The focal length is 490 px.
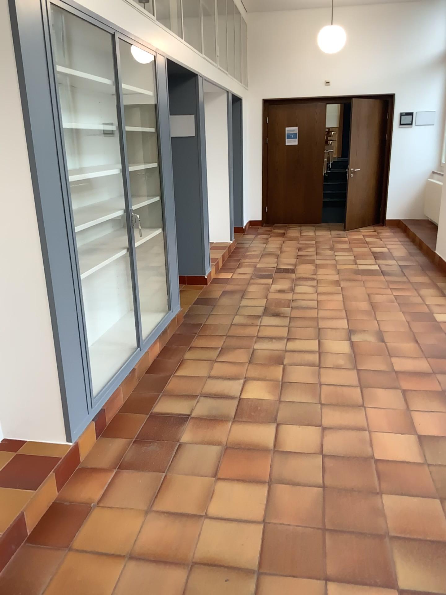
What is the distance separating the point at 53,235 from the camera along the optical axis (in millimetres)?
2221

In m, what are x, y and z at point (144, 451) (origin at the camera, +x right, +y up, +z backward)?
(-0.40, -0.82, -2.54)

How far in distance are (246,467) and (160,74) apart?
2765 mm

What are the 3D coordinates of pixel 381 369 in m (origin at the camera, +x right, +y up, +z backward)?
(1.09, -0.54, -3.39)

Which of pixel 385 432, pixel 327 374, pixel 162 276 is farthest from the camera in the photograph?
pixel 162 276

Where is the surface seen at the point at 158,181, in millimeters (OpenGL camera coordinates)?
(-479, 819, -3682)

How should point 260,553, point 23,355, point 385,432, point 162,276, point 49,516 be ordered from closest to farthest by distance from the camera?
point 260,553
point 49,516
point 23,355
point 385,432
point 162,276

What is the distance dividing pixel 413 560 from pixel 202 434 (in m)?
1.19

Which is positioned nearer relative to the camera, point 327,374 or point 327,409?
point 327,409

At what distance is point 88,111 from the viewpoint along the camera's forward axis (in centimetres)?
333

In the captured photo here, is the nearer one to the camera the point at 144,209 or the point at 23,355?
the point at 23,355

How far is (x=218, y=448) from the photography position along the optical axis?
2.55m

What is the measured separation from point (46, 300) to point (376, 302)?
340 cm

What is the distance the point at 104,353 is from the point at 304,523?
5.67 feet

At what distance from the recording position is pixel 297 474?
234cm

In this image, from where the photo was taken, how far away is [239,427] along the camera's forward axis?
273 centimetres

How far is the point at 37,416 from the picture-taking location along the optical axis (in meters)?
2.44

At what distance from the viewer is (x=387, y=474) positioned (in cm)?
232

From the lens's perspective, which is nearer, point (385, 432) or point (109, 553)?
point (109, 553)

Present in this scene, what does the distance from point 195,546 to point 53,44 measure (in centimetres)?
284

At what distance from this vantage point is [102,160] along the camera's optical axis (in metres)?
3.38

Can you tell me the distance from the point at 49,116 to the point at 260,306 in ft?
9.69

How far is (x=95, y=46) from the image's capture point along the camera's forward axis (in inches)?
127
